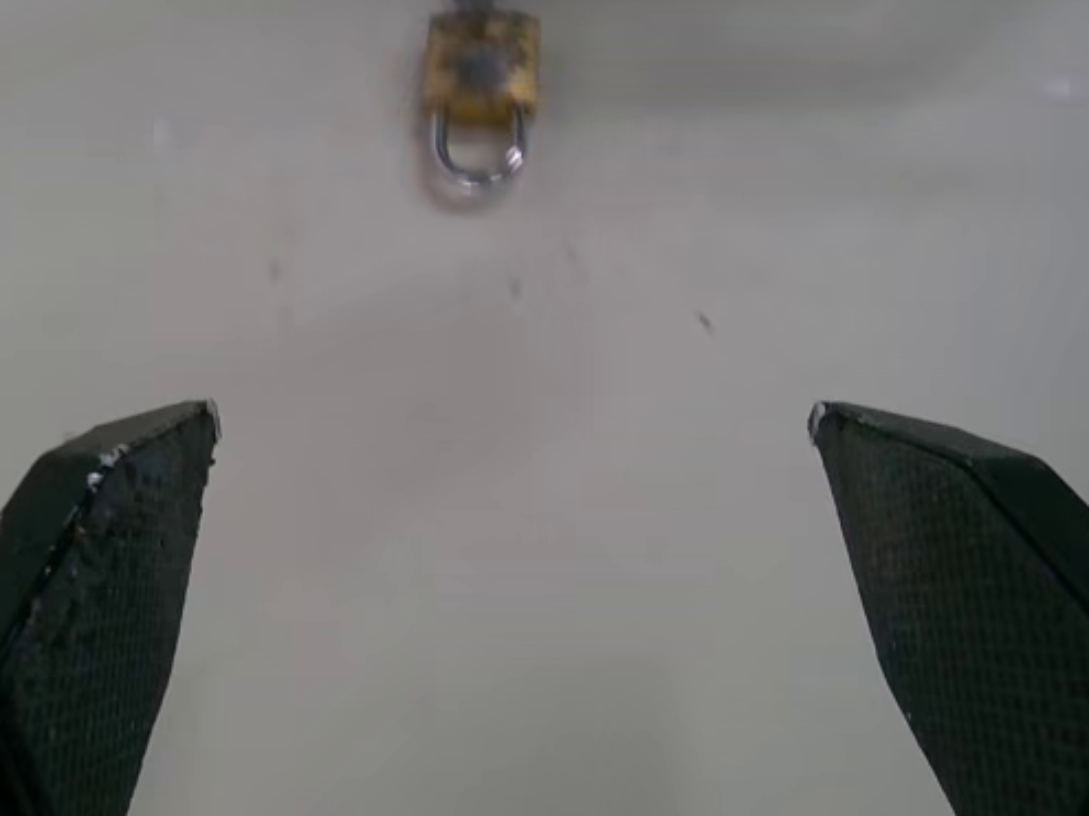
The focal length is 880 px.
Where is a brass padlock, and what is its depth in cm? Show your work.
Location: (482, 47)
Endpoints: (423, 82), (537, 86)
Size in the image = √((537 − 423)² + (86 − 82)²) = 114 px
Physical size ≈ 2.2 cm
Distance from the camera = focal length × physical size ÷ size in the image = 880 × 2.2 ÷ 114 = 17.0 cm
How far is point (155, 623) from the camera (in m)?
0.080
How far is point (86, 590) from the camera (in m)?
0.068
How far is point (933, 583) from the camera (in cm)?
7.8
